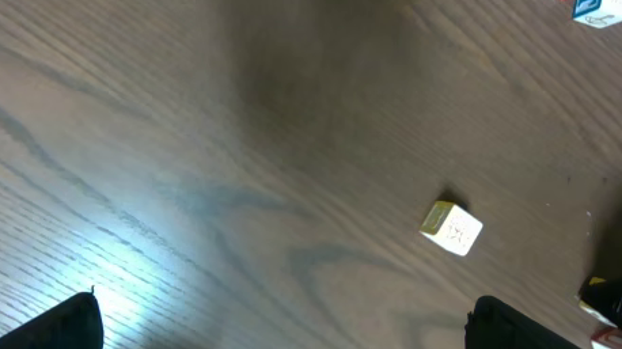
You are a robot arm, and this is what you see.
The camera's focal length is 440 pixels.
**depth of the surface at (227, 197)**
The depth is 33.5 cm.

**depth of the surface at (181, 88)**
The depth is 32.4 cm.

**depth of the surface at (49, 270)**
The depth is 30.5 cm.

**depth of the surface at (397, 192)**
The depth is 36.8 cm.

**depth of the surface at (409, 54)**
The depth is 36.8 cm.

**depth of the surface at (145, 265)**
The depth is 32.1 cm.

